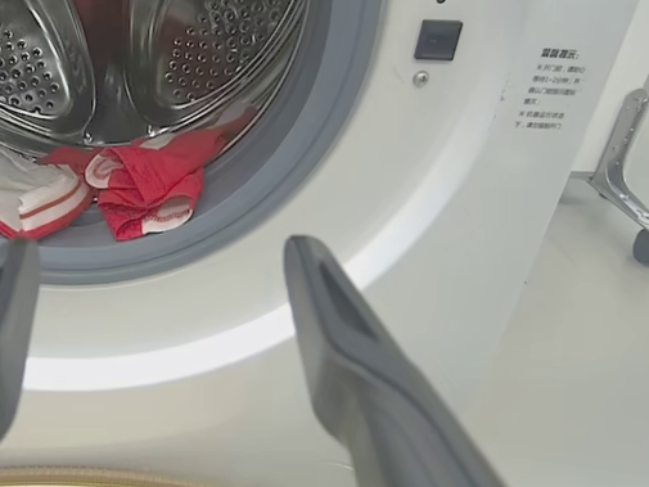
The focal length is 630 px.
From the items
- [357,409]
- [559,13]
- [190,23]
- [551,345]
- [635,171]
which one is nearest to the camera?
[357,409]

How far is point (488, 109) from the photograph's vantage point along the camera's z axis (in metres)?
0.333

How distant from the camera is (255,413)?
41.9cm

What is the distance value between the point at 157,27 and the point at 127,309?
0.321 metres

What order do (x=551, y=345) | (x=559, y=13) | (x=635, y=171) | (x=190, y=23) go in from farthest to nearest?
(x=635, y=171) → (x=551, y=345) → (x=190, y=23) → (x=559, y=13)

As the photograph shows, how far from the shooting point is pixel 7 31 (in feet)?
1.695

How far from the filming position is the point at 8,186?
350 millimetres

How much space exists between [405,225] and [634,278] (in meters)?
0.749

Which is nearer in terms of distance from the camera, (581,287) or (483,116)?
(483,116)

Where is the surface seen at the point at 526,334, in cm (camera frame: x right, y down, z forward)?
(23.0, 10.6, 86.4)

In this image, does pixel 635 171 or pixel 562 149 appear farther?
pixel 635 171

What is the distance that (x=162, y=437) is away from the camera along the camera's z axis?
41.1cm

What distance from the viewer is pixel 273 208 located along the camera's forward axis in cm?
34.9

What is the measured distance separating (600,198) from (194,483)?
3.103 feet

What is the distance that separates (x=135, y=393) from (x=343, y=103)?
0.692 ft

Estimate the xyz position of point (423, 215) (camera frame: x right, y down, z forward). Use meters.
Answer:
(0.050, -0.015, 0.362)

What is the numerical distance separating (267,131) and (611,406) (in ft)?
1.974

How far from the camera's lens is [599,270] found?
1.015 metres

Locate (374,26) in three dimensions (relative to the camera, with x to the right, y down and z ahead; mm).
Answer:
(24, -100, 301)

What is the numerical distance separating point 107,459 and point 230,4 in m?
0.405

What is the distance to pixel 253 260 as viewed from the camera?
370mm

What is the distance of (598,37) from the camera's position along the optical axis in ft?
1.056

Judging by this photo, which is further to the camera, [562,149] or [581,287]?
[581,287]
